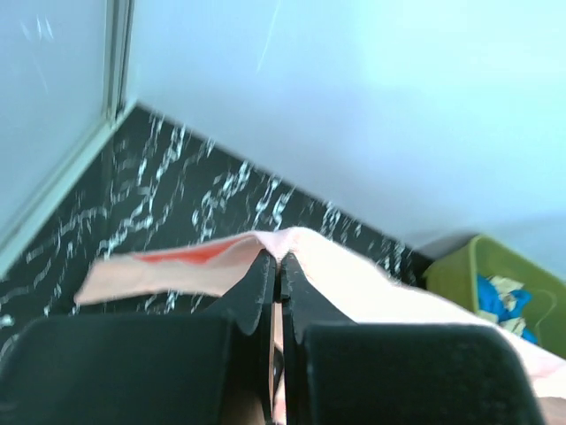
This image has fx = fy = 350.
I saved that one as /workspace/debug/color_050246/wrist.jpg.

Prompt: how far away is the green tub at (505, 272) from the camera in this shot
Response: 89.5 cm

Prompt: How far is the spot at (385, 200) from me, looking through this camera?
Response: 80.3 cm

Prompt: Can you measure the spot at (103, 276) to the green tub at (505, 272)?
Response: 93.8 cm

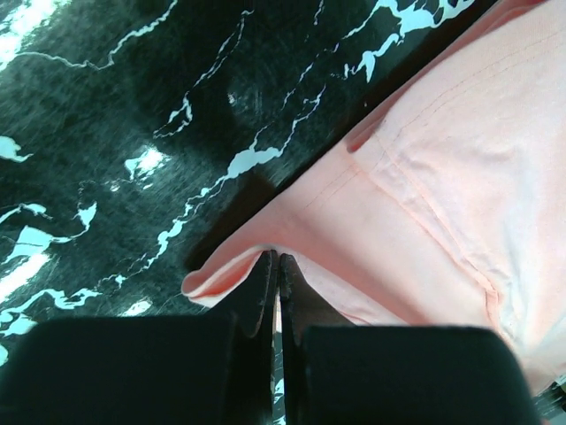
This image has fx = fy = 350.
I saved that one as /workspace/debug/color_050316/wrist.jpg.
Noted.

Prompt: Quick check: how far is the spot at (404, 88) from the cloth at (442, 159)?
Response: 5.2 cm

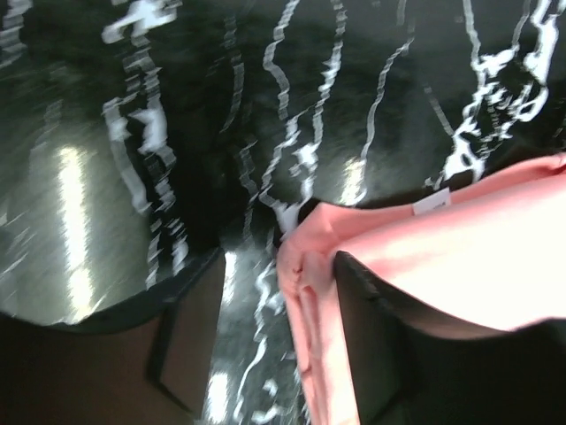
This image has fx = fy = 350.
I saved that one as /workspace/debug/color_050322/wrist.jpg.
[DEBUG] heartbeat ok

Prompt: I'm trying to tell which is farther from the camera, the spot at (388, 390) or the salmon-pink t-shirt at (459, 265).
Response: the salmon-pink t-shirt at (459, 265)

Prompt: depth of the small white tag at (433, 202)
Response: 18.8 cm

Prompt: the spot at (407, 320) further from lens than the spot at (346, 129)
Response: no

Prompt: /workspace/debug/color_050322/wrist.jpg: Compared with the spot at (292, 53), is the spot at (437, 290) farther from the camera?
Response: yes

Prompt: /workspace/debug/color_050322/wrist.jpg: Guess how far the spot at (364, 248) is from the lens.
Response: 15.2 cm

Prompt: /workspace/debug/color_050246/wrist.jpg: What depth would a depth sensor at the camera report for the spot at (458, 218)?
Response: 79.0 cm

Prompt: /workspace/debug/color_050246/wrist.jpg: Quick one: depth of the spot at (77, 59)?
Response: 51.3 cm

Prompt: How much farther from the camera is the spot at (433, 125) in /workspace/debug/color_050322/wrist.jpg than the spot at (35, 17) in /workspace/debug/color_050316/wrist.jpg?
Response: 6.0 cm

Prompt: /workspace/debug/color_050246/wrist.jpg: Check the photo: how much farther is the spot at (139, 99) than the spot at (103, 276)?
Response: 16.9 cm

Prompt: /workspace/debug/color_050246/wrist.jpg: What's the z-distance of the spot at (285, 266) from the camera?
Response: 12.6 cm

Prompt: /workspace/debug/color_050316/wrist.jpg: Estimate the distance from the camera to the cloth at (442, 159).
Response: 19.3 cm

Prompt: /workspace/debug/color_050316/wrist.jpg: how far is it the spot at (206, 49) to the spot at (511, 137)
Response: 17.0 cm

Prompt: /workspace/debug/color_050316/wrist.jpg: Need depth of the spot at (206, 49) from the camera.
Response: 13.3 cm

